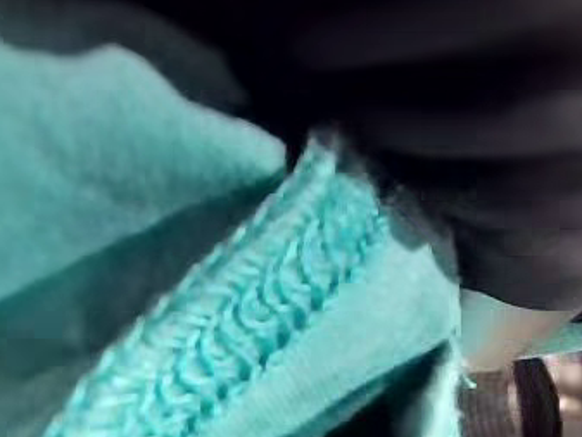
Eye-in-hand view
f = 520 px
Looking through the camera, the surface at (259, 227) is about 0.064 meters away.
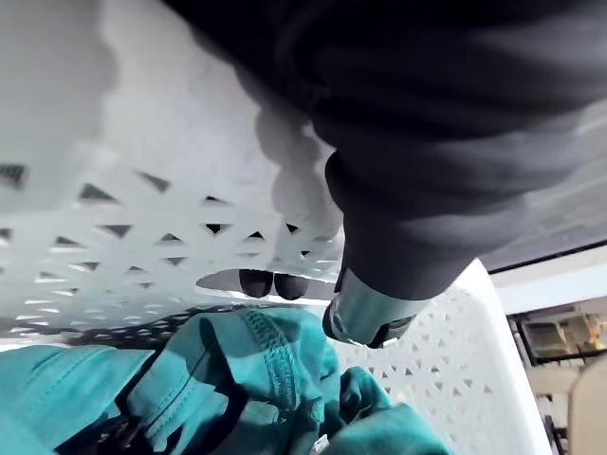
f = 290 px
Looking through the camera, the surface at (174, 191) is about 0.066 meters away.
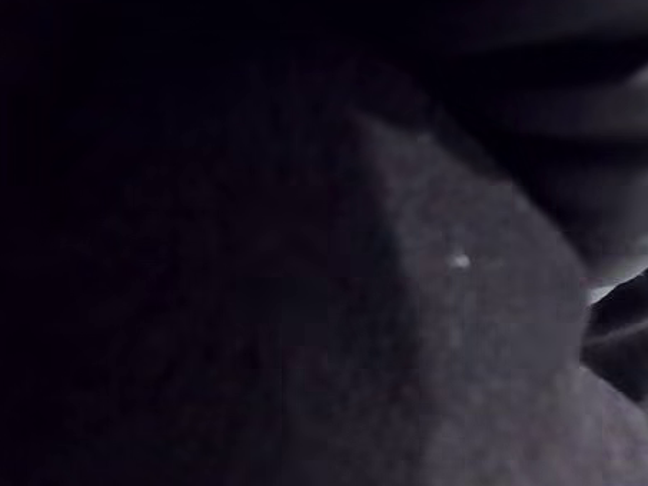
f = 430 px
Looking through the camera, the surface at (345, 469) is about 0.085 meters away.
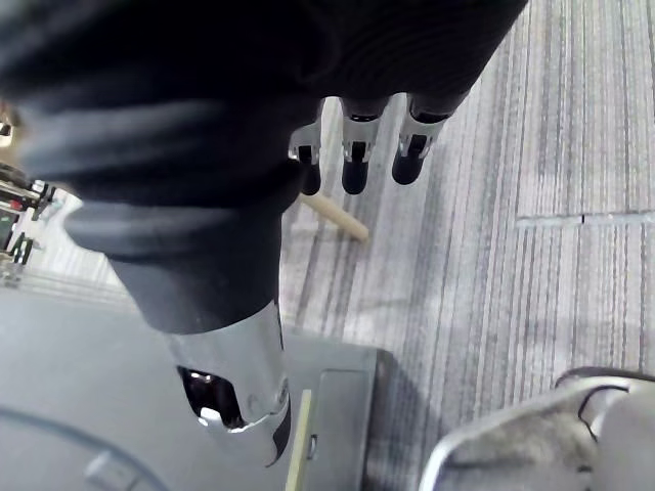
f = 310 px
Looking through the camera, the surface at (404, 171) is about 0.167 meters away.
